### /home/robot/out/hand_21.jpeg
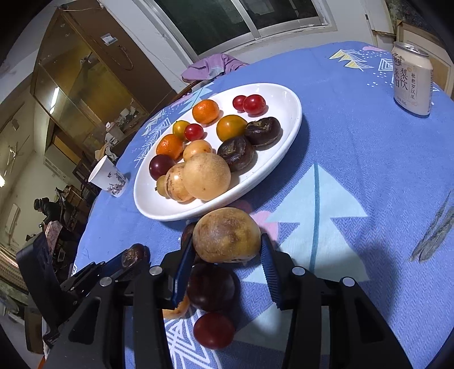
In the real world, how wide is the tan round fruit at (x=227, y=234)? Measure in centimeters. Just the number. 4.4
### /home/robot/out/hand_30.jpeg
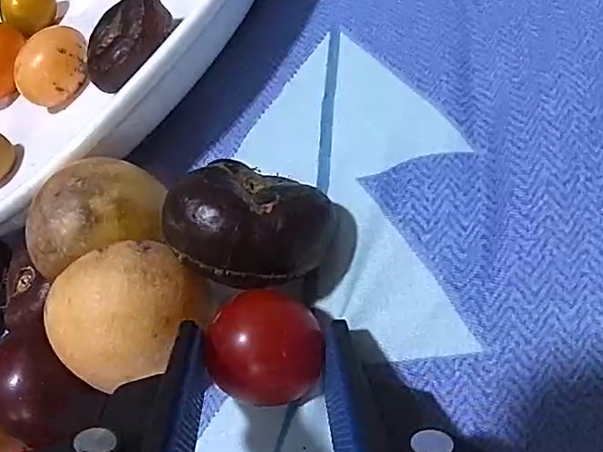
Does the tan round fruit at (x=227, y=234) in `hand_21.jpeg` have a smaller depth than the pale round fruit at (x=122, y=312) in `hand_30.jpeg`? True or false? true
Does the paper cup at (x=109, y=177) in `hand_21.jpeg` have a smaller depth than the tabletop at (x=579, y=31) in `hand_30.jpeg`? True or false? false
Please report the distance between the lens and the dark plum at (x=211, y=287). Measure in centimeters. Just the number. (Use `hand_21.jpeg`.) 11.0
